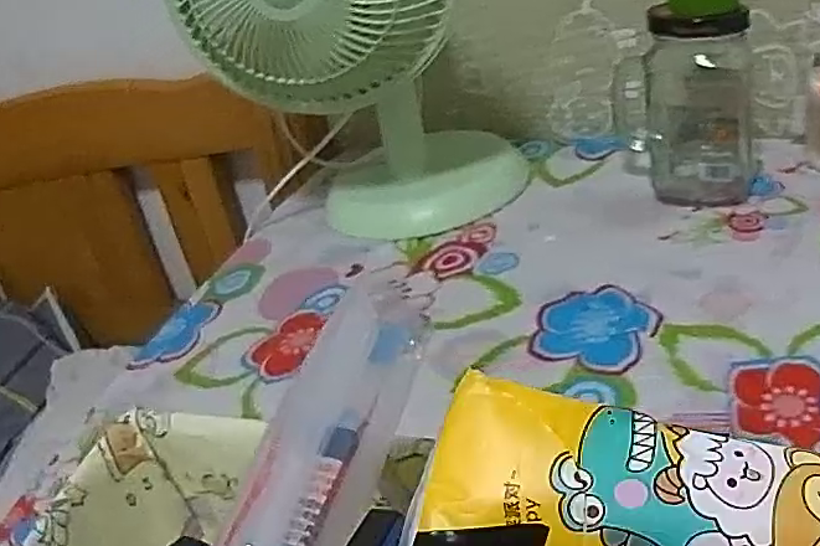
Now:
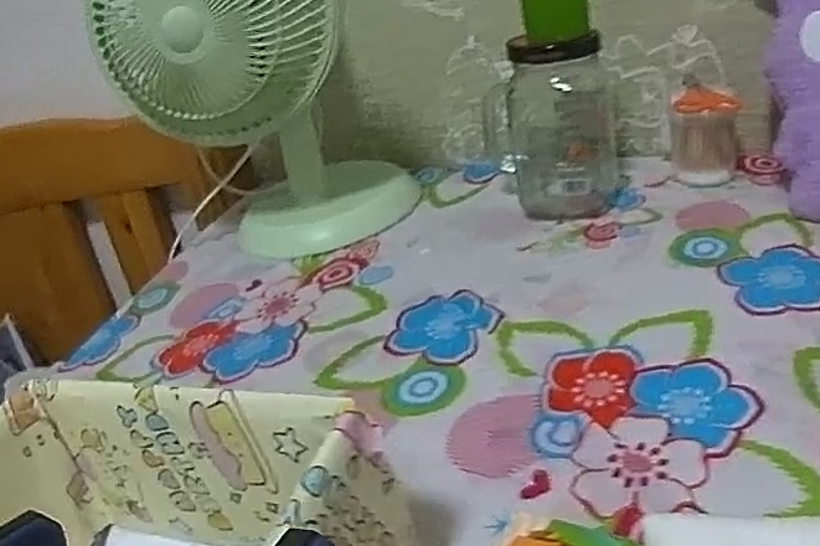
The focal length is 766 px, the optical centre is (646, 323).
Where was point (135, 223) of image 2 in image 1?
[195, 193]
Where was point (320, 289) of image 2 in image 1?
[435, 278]
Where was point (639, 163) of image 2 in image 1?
[767, 145]
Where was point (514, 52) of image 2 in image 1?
[655, 23]
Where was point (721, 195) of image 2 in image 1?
out of view
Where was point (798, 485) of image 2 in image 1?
out of view
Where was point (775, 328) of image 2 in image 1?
out of view
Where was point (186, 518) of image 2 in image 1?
out of view
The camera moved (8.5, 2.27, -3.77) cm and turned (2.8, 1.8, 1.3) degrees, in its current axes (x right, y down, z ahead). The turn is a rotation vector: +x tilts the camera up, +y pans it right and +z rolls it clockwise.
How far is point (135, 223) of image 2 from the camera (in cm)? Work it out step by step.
Match in image 1: (195, 193)
Lens distortion: too large to triangulate
Depth ≈ 75.0 cm
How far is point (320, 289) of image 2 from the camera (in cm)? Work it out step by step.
Match in image 1: (435, 278)
Lens distortion: too large to triangulate
Depth ≈ 52.8 cm
